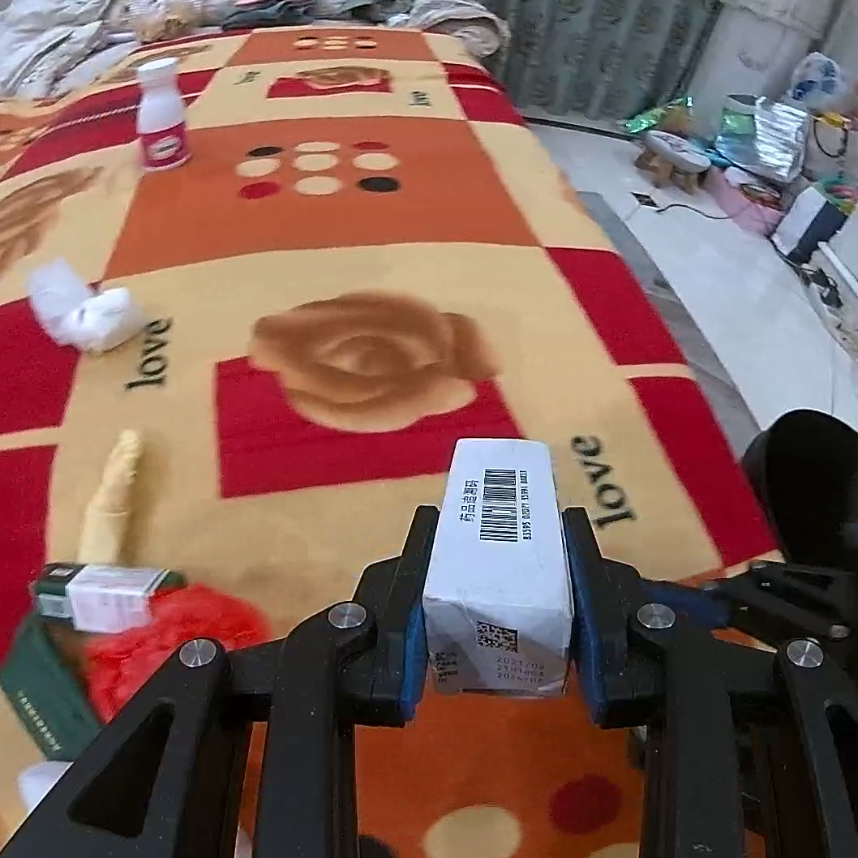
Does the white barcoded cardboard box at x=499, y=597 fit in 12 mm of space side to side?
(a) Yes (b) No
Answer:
b
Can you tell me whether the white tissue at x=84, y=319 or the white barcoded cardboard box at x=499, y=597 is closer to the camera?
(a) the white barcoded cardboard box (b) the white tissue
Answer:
a
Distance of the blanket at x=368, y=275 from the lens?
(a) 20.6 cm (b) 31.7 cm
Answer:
b
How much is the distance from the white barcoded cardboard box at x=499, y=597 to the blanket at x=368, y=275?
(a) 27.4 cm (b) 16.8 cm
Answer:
a
